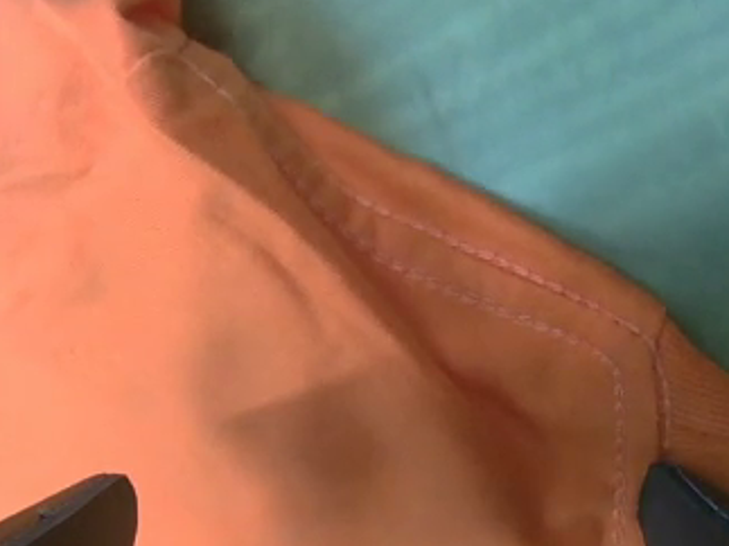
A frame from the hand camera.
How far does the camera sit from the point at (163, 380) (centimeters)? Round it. I'd estimate 18 cm.
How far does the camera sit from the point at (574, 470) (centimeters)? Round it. I'd estimate 15 cm.
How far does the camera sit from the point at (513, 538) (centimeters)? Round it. I'd estimate 15 cm.
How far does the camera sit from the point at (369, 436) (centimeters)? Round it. I'd estimate 16 cm.
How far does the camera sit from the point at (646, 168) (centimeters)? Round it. I'd estimate 14 cm.
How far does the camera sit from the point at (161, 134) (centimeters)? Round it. I'd estimate 17 cm.
